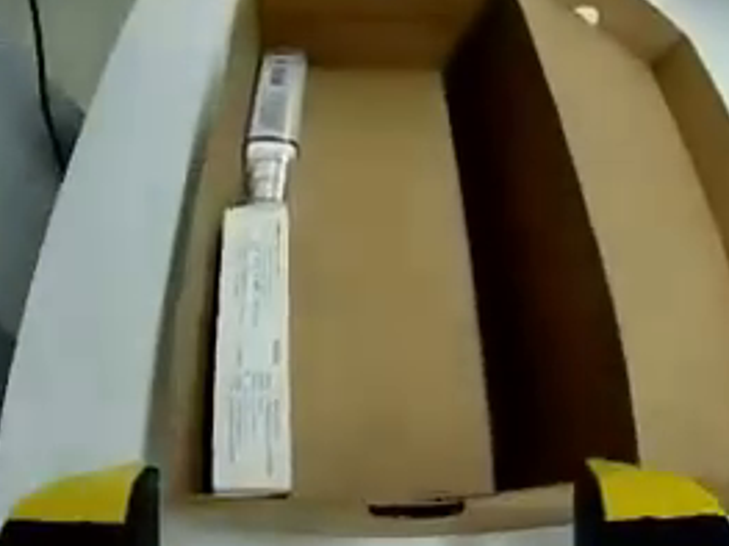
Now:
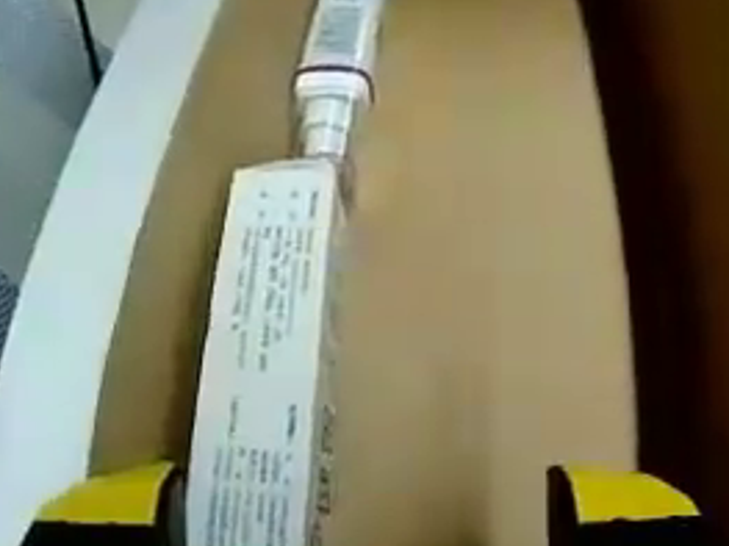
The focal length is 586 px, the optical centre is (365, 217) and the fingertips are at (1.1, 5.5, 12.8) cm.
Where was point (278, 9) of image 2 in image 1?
[240, 98]
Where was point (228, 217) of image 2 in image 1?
[226, 240]
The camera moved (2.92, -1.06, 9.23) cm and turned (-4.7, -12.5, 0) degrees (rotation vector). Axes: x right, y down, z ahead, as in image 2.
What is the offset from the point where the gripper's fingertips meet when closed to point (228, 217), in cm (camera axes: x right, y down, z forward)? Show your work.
In image 1: (226, 240)
Lens distortion: small
With the camera's turn undone = (226, 240) rotated by (4.7, 12.5, 0) degrees = (356, 192)
Shift in x = 356 - 228 = 128 px
Pixels from centre = 356 - 365 = -9 px
Depth = (focal length · move right - pixels from centre · move ahead) / shift = (586 · 2.92 - (-9) · 9.23) / 128 = (1711.12 - (-83.07)) / 128 = 1794.19 / 128 = 14.0 cm
Right of the camera = (x - centre x) · depth / focal length = (228 - 365) · 14.0 / 586 = -3.3 cm
Down from the camera = (y - centre y) · depth / focal length = (217 - 217) · 14.0 / 586 = 0.0 cm
From the fingertips = (right, down, depth) - fingertips = (-3.3, 0.0, 14.0) - (1.1, 5.5, 12.8) = (-4.4, -5.5, 1.2) cm
Would the fingertips close on that exact spot? no
